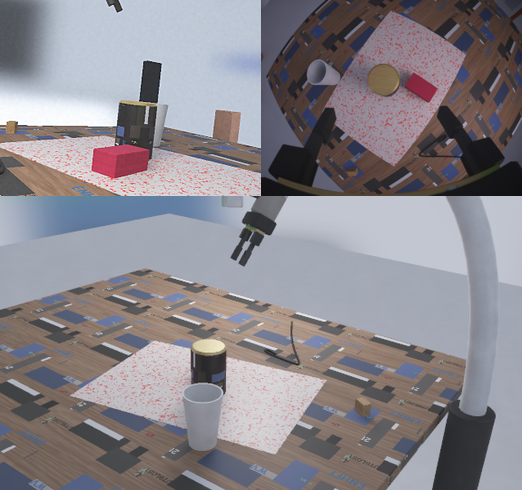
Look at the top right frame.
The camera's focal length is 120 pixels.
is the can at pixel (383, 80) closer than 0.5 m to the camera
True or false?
true
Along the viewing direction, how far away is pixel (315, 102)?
~0.398 m
